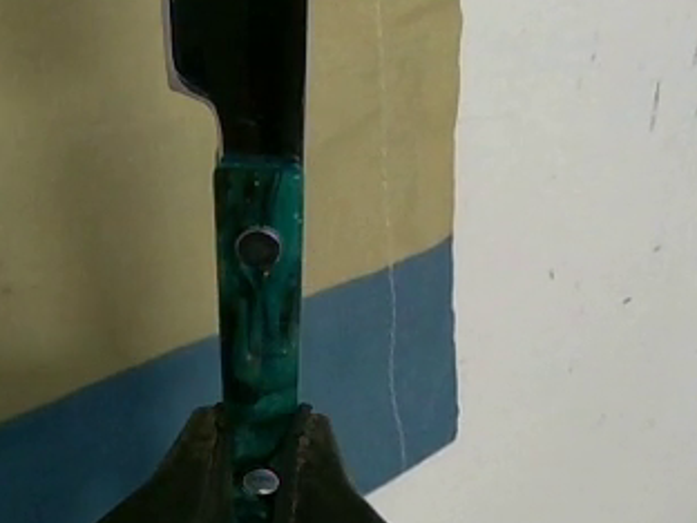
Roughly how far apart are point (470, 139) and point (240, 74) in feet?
0.43

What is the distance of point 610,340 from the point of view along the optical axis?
1.049ft

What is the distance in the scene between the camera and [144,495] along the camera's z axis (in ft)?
0.33

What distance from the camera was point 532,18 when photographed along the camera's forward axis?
0.24 m

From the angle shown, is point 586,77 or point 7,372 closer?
point 7,372

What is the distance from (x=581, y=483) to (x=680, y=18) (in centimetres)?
17.0

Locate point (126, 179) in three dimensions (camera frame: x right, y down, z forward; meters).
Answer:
(-0.043, -0.016, 0.169)

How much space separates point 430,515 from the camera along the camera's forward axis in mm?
275

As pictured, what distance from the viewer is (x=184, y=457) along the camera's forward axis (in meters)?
0.12

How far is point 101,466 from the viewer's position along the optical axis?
18.4 cm

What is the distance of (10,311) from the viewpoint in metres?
0.16

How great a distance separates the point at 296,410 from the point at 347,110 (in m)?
0.09

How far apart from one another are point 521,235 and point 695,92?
93mm

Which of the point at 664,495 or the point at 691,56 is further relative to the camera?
the point at 664,495

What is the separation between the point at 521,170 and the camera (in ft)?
0.83

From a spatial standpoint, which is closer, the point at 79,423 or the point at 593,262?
the point at 79,423

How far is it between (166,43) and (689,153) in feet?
0.81

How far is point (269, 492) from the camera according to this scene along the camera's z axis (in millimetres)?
133

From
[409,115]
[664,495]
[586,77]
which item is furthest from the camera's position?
[664,495]

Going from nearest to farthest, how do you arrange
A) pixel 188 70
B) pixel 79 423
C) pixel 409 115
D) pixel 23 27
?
pixel 188 70, pixel 23 27, pixel 79 423, pixel 409 115

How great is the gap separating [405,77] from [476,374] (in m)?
0.10

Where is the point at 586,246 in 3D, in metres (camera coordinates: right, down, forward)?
(0.077, -0.004, 0.290)

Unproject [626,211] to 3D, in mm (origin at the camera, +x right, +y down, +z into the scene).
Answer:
(92, -16, 300)
